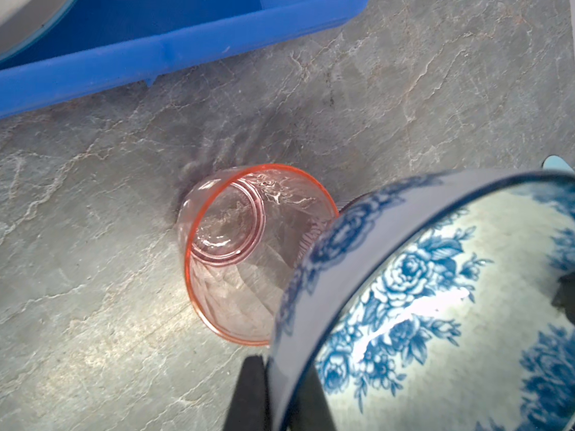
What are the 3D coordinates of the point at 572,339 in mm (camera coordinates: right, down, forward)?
(98, 39, 129)

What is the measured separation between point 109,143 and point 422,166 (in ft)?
0.881

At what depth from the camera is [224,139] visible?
24.1 centimetres

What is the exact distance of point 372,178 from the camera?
1.005 ft

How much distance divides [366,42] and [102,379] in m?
0.305

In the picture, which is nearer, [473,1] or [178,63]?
[178,63]

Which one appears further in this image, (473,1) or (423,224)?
(473,1)

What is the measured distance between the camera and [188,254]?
0.506 ft

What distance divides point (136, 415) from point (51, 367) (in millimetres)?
66

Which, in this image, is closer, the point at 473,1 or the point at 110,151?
the point at 110,151

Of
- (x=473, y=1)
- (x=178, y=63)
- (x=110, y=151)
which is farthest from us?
(x=473, y=1)

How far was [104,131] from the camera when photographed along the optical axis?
0.205 m

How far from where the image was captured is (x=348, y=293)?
0.236 feet

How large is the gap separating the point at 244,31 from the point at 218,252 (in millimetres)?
151

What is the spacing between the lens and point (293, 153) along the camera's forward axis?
26.7cm

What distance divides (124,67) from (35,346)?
180mm

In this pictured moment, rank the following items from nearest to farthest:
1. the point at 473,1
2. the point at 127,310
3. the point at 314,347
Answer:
the point at 314,347 < the point at 127,310 < the point at 473,1

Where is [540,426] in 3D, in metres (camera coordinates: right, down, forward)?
(0.089, 0.069, 0.134)

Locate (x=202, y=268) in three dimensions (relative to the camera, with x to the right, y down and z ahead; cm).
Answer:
(-6.0, 3.4, 24.4)

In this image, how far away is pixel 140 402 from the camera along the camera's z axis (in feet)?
0.809

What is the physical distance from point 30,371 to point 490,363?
0.246m

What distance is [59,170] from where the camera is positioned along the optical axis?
0.650 feet

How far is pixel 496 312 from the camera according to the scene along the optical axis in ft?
0.454
